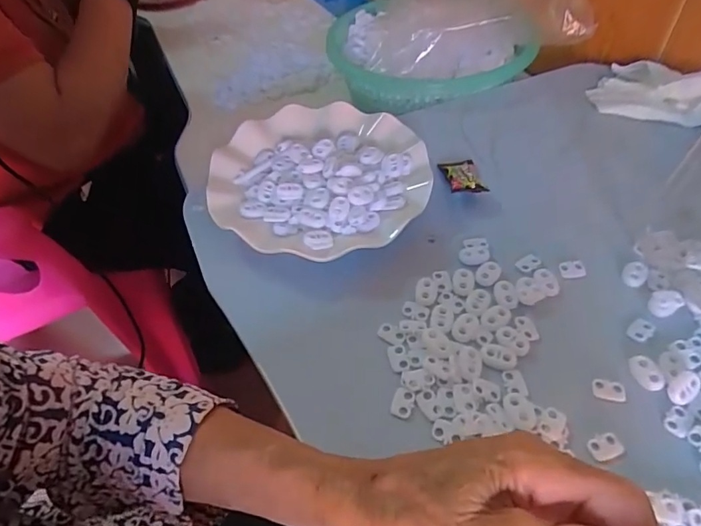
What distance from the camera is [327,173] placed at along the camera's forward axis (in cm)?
40.5

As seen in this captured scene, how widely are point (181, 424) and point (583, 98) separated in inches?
18.81

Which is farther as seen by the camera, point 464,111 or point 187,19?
point 187,19

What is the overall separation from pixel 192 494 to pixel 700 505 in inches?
10.51

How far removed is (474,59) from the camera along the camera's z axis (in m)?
0.57

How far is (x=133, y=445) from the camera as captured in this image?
0.27 metres

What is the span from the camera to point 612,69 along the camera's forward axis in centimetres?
53.4

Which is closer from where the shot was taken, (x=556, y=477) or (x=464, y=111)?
(x=556, y=477)

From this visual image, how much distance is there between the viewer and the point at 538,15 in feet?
1.79

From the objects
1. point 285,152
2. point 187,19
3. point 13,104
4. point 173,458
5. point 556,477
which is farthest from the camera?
point 187,19

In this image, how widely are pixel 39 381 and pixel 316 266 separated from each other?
0.18m

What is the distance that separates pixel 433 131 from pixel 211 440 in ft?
1.31

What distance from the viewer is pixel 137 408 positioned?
282 mm

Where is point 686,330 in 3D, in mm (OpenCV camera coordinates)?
(217, 43, 338)

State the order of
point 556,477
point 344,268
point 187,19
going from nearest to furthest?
point 556,477 < point 344,268 < point 187,19

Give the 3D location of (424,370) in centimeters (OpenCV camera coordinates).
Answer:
(4.5, 6.7, 31.8)

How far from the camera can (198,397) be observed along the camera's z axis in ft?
0.95

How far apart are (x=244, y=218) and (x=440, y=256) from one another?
0.16m

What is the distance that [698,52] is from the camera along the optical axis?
20.69 inches

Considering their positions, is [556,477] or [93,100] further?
[93,100]

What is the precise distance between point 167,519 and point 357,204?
301mm

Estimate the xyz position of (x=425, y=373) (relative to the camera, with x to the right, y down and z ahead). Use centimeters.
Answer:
(4.6, 6.9, 31.6)

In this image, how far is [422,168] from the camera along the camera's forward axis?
1.361ft
